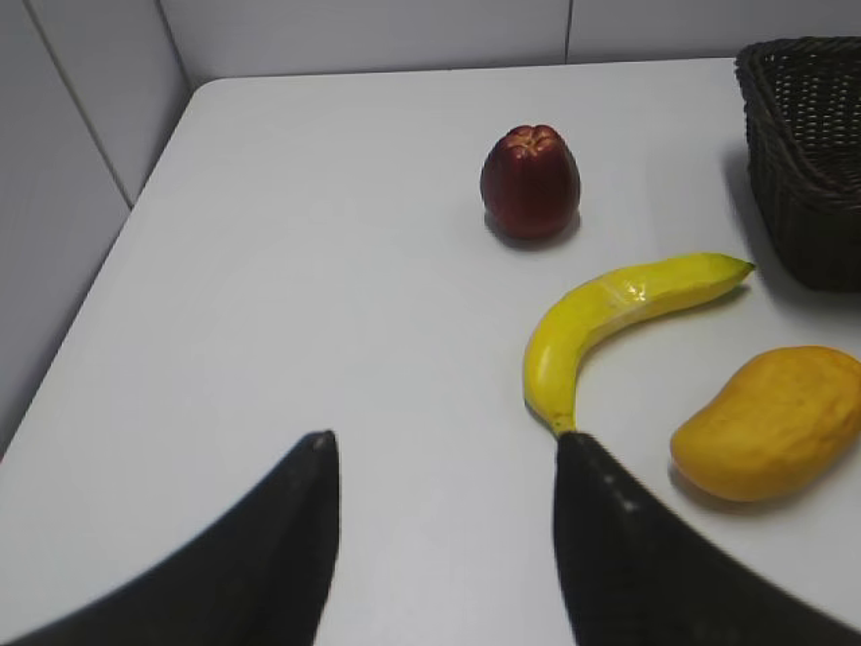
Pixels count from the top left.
> What left-right shift would put the TCP in line with the banana at column 612, row 320? Use a full sentence.
Laterally, the banana at column 612, row 320 lies away from the gripper tips by 11.3 centimetres to the right.
> By how much should the gripper move forward to bring its tips level with the banana at column 612, row 320? Use a full sentence.
The forward distance from the fingertips along the approach axis to the banana at column 612, row 320 is 30.4 centimetres.
